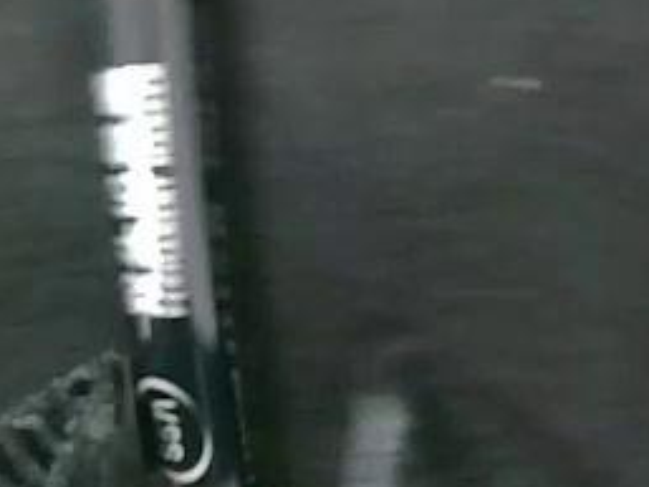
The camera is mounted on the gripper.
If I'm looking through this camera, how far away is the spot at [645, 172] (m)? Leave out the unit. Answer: 0.118
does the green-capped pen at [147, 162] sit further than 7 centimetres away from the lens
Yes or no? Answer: Yes.
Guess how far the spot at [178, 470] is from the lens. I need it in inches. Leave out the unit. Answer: 4.5
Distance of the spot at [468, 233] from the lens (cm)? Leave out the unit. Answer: 12.0
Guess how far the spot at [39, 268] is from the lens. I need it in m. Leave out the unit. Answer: 0.121
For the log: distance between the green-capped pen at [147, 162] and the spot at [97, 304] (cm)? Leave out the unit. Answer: 2.6
